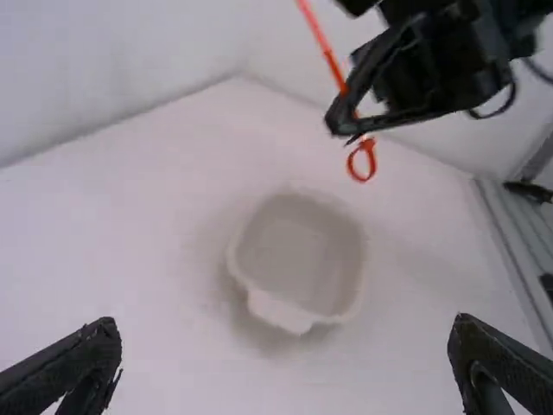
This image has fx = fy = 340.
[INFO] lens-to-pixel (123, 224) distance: 36.7 cm.
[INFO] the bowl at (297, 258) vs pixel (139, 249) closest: Pixel (139, 249).
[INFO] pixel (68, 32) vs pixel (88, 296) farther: Pixel (68, 32).
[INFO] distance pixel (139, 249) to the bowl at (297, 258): 17.7 cm.
